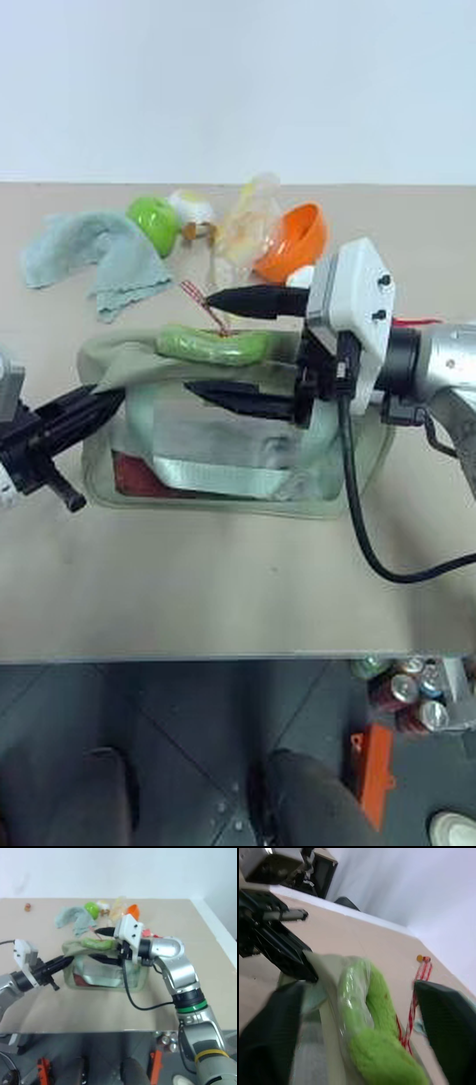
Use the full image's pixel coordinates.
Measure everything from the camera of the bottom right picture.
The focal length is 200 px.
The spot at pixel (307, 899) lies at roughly 0.69m from the camera.
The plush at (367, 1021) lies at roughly 0.09m from the camera.
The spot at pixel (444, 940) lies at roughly 0.75m from the camera.
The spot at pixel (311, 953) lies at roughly 0.15m from the camera.
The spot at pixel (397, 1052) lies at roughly 0.08m from the camera.
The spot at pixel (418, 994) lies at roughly 0.10m from the camera.
